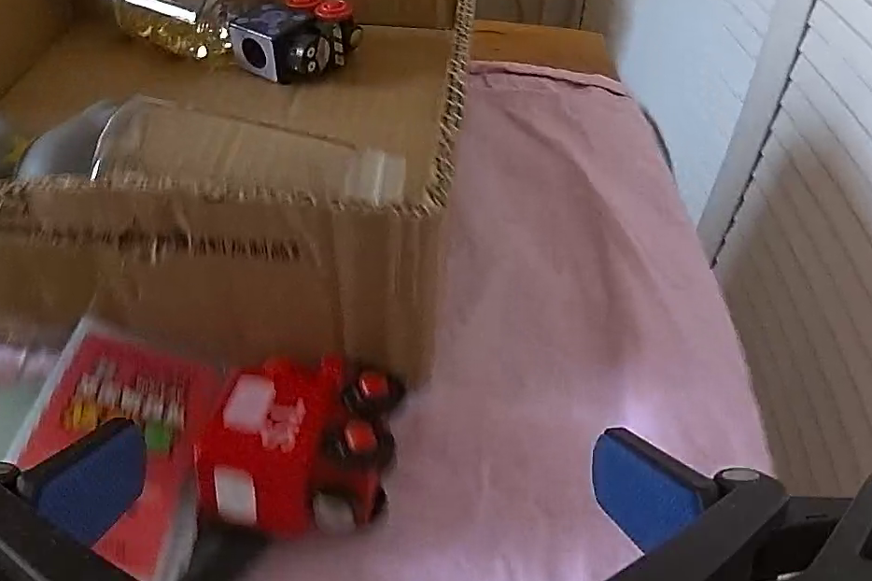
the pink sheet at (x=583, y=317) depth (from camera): 240 millimetres.
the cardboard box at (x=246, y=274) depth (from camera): 186 millimetres.
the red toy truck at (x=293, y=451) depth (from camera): 168 millimetres.
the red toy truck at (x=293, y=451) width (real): 49 millimetres.
